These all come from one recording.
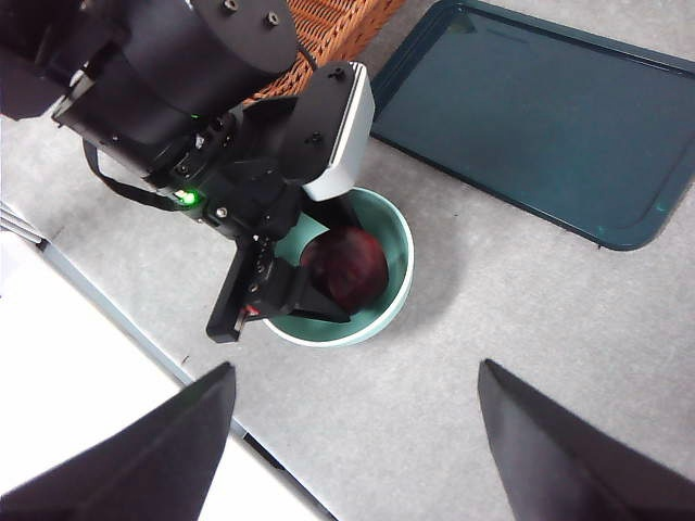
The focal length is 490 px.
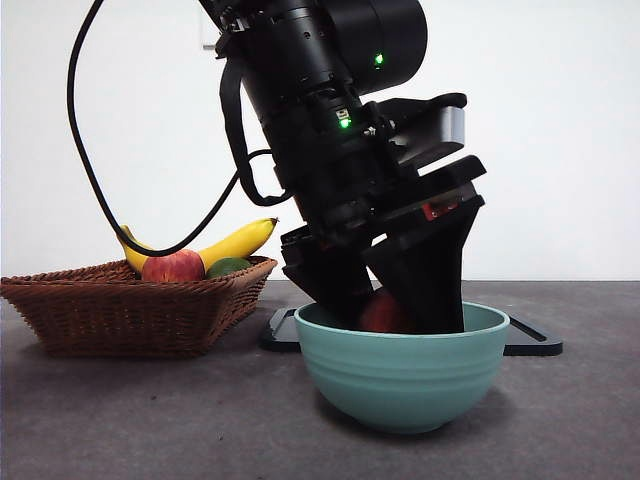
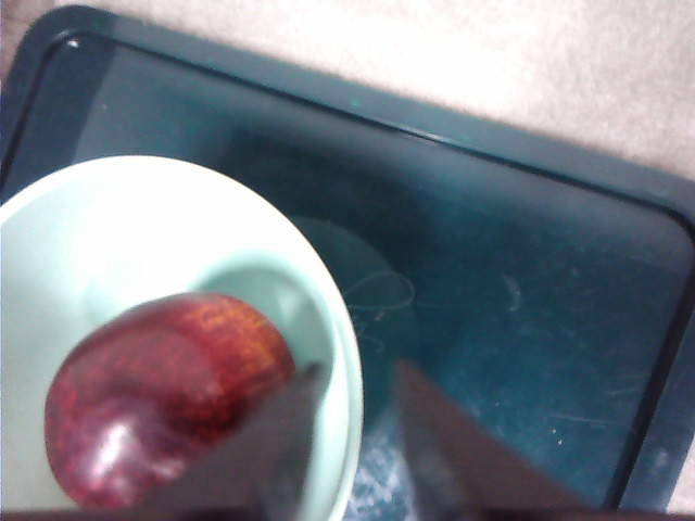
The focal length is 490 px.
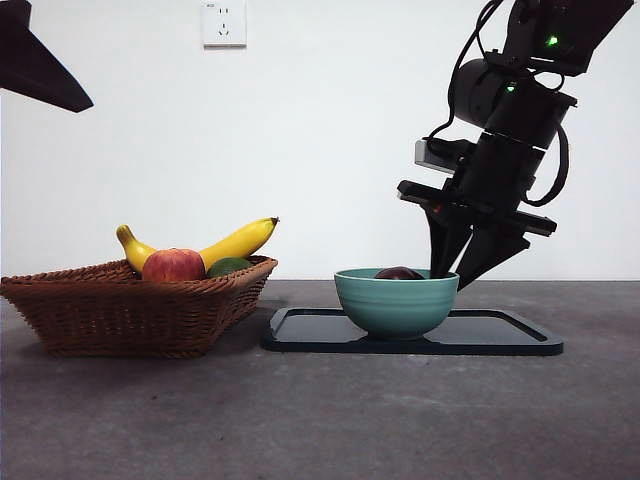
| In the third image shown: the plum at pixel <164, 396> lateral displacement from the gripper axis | 44 millimeters to the left |
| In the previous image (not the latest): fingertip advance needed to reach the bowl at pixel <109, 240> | 35 millimeters |
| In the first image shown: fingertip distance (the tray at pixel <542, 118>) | 339 millimeters |
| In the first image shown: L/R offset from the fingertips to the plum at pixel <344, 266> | 8 millimeters to the left |
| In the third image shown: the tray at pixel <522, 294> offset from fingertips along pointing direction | 36 millimeters |
